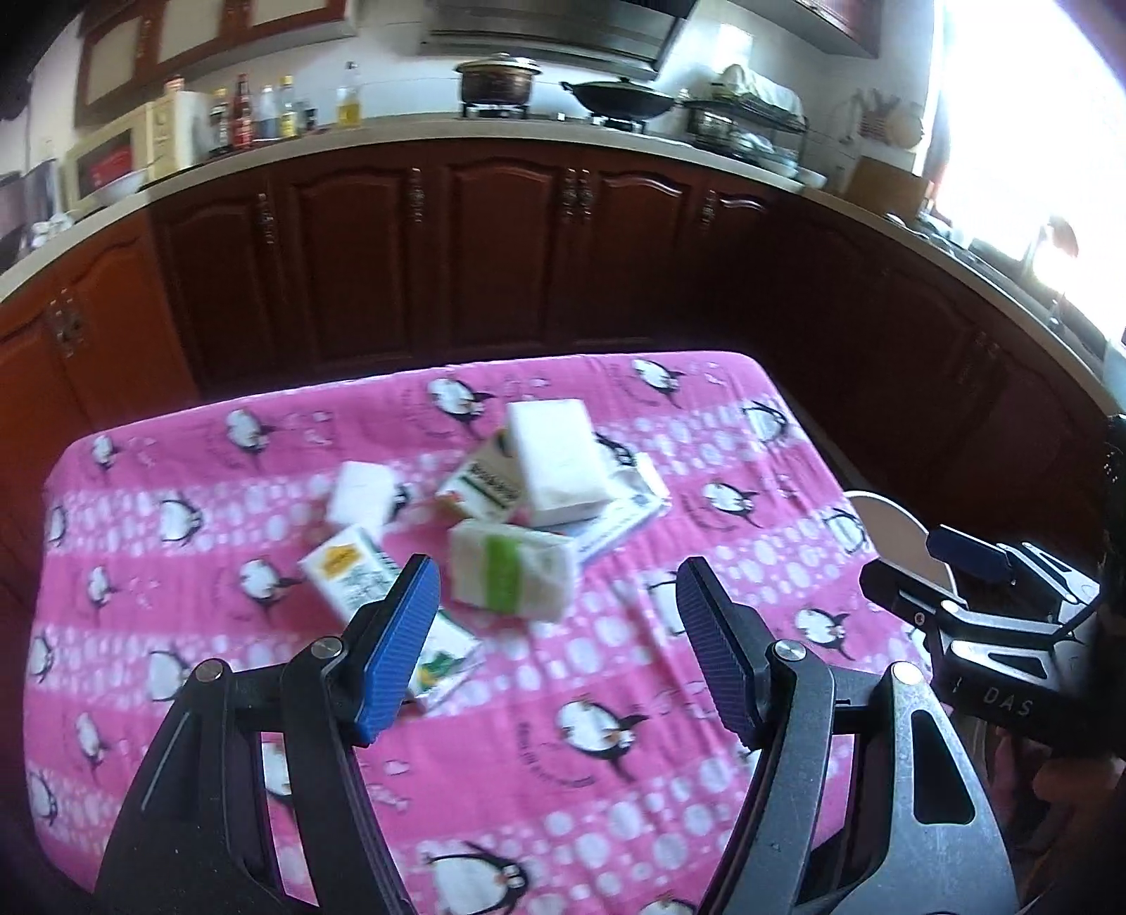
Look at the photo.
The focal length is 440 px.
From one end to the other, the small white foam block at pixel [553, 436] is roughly 4 inches.
